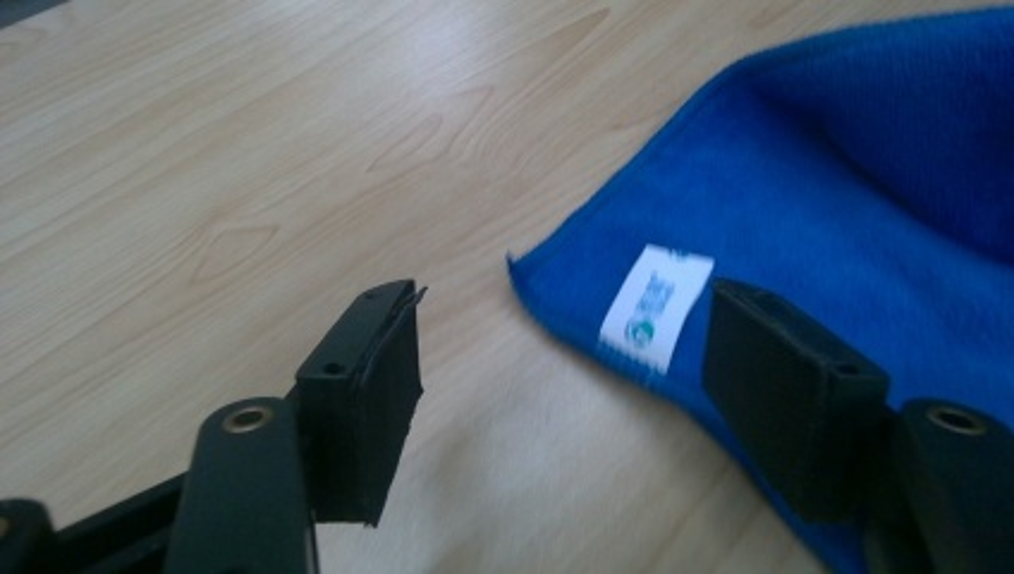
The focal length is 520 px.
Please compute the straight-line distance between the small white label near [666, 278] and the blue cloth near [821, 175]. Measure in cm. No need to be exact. 7
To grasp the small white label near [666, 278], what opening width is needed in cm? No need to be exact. 2
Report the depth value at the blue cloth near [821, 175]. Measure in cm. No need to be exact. 17
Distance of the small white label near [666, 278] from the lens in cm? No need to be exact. 16
